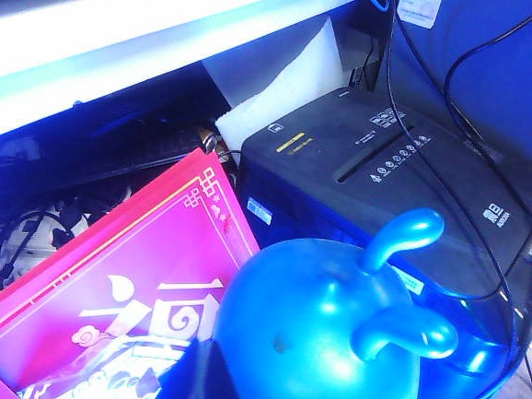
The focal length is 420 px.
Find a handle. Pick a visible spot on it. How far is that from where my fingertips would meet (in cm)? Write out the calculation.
Where the fingertips would meet: pixel (204, 346), depth ≈ 9.5 cm
Handle: pixel (416, 228), depth ≈ 31.4 cm
Forward = object depth - fingertip depth = 31.4 - 9.5 = 21.9 cm
Right of the fingertips ≈ 13.7 cm
Down from the fingertips ≈ -0.1 cm
Straight-line distance = sqrt(forward^2 + right^2 + down^2) = sqrt(21.9^2 + 13.7^2 + (-0.1)^2) = 25.8 cm
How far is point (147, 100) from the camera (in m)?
0.843
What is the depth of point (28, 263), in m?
0.633
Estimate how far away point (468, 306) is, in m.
0.478
